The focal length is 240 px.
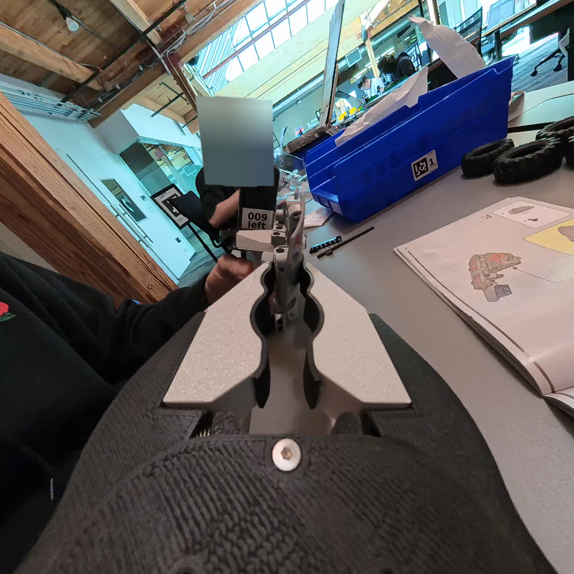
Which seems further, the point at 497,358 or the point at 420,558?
the point at 497,358

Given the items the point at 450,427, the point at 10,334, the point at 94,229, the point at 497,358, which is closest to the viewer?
the point at 450,427

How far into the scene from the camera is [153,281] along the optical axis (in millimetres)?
842

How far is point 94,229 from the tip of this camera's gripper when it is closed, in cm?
81.5

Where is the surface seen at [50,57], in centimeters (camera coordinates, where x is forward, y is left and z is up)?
(302.8, 297.1, 288.5)

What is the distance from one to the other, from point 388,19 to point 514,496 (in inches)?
282.67

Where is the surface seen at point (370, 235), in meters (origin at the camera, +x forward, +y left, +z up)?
(0.355, -0.123, 0.076)

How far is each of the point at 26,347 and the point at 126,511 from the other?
28.5 cm

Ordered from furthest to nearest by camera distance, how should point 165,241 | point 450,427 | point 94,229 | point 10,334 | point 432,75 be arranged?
point 165,241 > point 432,75 > point 94,229 > point 10,334 > point 450,427

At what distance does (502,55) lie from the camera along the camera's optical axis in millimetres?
3881

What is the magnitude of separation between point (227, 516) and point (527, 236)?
0.922 ft

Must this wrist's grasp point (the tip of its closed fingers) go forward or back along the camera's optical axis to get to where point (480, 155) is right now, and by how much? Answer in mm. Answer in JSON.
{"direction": "forward", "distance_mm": 164}

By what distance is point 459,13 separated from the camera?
4011 mm

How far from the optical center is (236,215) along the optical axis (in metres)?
1.381

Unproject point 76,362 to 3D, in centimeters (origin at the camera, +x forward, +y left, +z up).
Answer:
(25.8, 22.5, -8.1)

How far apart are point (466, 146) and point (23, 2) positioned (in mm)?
4703

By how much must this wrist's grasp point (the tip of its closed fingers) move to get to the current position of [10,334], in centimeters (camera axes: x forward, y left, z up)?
(7.0, 25.6, -5.9)

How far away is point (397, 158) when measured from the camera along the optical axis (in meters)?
0.367

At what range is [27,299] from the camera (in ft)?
0.864

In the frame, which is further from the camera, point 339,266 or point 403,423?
point 339,266

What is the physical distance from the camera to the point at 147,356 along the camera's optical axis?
34.5cm

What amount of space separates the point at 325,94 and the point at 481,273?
54.12 inches

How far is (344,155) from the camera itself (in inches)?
21.39

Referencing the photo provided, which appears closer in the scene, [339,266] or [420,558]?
[420,558]

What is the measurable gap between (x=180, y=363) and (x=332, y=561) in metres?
0.057

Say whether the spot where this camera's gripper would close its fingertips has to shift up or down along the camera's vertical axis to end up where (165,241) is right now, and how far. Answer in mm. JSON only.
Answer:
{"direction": "up", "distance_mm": 827}

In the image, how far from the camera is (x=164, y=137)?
4.988 metres
